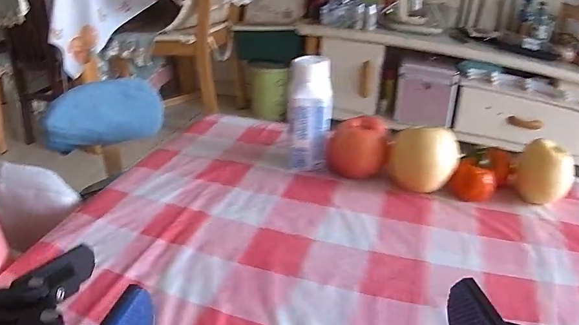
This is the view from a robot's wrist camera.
If the white bottle at pixel [311, 96] had to go to where the red apple at pixel [357, 149] is, what would the move be in the camera's left/right, up/down and forward/back directions? Give it in centimetres.
Answer:
right by 5.3; down by 5.8; forward by 1.2
Is the red apple narrow enough to fit between gripper fingers that open to 10 cm?
Answer:
Yep
Does the white bottle measure wider than 4 cm?
Answer:
Yep
